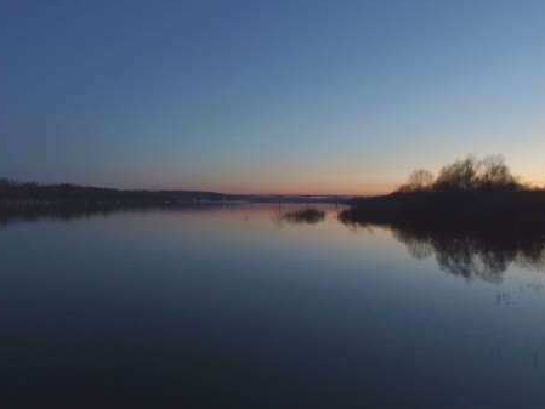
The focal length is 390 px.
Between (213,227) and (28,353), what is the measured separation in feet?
94.1

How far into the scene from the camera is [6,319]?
824 centimetres

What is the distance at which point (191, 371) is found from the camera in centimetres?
612

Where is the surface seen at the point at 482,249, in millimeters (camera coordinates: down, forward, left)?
(2460, 22536, -11374)

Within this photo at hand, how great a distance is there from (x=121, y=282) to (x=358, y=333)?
775cm

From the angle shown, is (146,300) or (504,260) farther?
(504,260)

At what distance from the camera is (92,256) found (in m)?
17.1

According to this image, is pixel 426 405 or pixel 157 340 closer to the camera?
pixel 426 405

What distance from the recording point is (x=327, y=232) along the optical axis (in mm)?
32360

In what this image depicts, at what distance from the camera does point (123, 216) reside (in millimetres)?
51533

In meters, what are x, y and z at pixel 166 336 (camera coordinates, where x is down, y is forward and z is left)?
(2.62, 7.65, 2.10)

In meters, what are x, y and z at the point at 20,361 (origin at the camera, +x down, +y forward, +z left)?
(2.60, 6.20, 4.18)

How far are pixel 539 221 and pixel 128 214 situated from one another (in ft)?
169

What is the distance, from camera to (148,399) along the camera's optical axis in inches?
205

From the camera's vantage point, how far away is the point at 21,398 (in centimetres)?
504

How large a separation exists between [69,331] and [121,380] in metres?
2.70

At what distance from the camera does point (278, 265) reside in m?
16.7

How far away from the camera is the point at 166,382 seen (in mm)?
5735

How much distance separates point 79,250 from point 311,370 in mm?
16097

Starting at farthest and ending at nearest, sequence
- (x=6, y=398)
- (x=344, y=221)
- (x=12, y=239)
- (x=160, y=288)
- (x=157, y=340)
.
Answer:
(x=344, y=221) > (x=12, y=239) > (x=160, y=288) > (x=157, y=340) > (x=6, y=398)

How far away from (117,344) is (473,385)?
600 cm

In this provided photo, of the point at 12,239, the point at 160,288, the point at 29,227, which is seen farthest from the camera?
the point at 29,227
